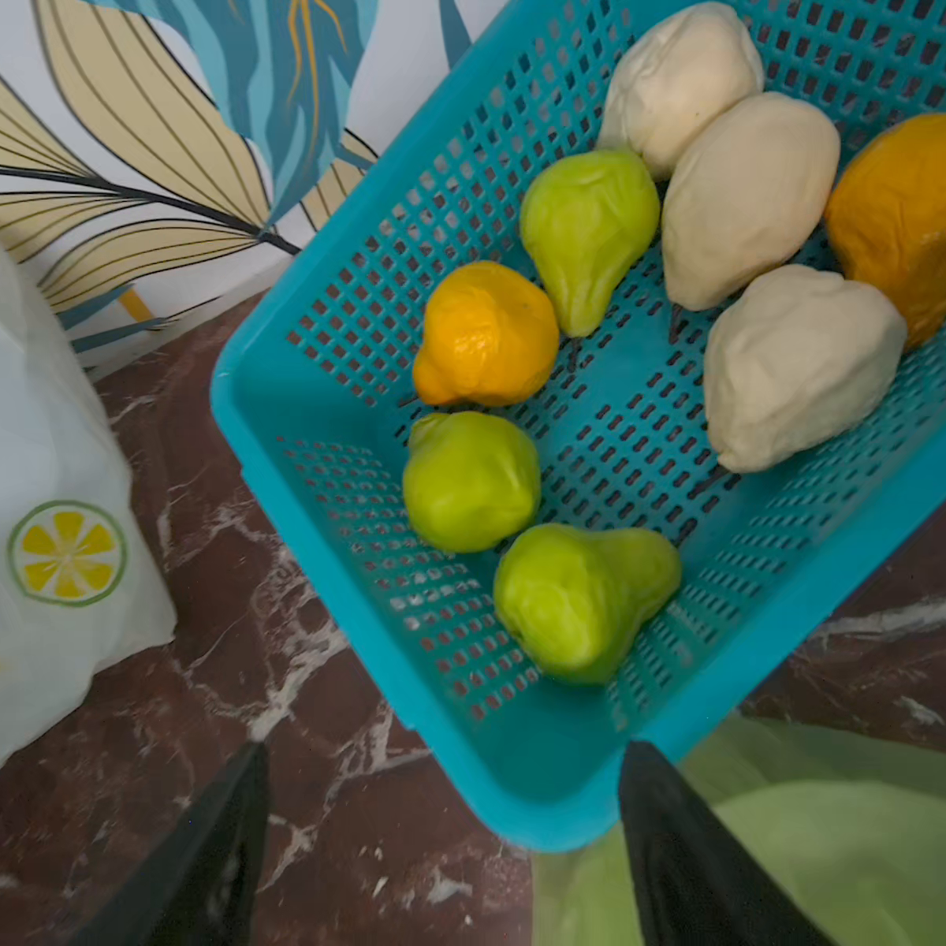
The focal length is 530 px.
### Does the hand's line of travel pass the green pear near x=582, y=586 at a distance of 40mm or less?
no

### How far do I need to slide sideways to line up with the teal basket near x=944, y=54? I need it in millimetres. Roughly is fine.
right: 213mm

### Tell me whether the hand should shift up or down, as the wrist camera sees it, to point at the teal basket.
up

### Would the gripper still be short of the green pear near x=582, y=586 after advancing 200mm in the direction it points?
no

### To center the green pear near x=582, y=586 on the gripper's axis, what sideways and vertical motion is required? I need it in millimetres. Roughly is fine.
right: 58mm / down: 54mm

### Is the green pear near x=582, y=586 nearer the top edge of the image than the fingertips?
yes

